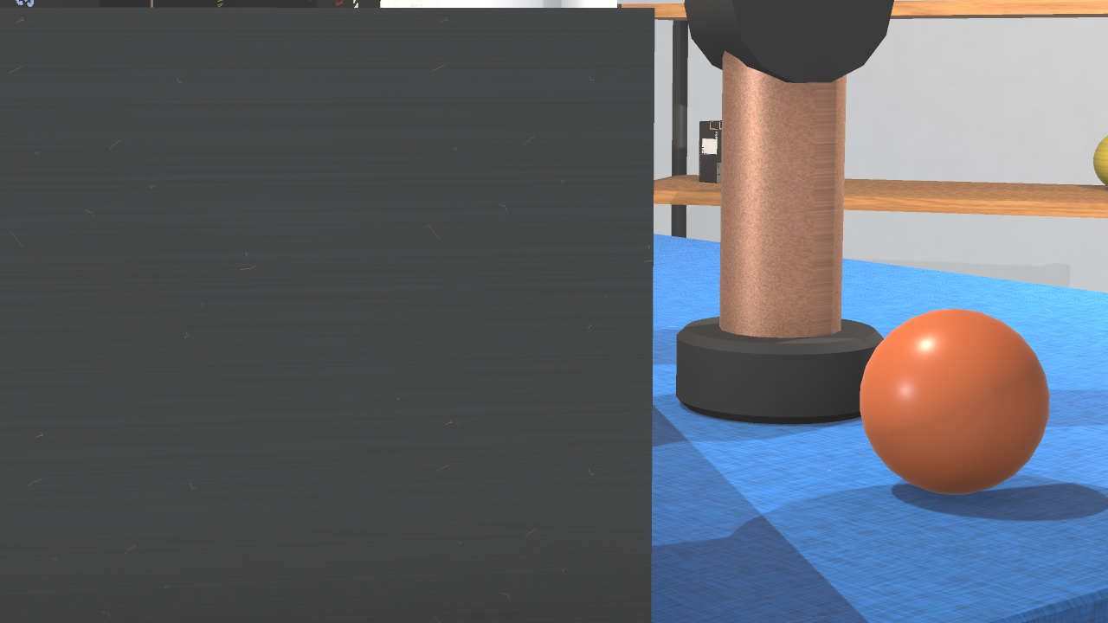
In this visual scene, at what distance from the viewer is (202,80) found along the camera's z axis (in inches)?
17.41

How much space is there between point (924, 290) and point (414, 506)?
0.764m

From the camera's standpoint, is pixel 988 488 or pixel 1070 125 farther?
pixel 1070 125

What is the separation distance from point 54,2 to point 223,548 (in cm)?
18.9

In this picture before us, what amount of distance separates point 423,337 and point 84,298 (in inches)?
3.39

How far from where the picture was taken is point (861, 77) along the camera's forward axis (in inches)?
154.18

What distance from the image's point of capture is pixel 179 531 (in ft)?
1.502

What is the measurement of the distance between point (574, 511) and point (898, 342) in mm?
197

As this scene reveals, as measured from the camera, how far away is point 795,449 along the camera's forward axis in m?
0.711

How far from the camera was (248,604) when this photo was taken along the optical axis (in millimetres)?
463

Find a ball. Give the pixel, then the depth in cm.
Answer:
[954, 401], 60.5 cm

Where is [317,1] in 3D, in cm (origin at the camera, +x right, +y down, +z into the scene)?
(-9.1, -11.9, 67.8)

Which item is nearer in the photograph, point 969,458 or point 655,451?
point 969,458

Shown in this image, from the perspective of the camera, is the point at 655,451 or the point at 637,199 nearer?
the point at 637,199

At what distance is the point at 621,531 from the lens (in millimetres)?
475

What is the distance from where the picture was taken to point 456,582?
470 millimetres

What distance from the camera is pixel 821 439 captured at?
2.388 ft

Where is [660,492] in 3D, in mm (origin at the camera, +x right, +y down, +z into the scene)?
(38, 66, 643)
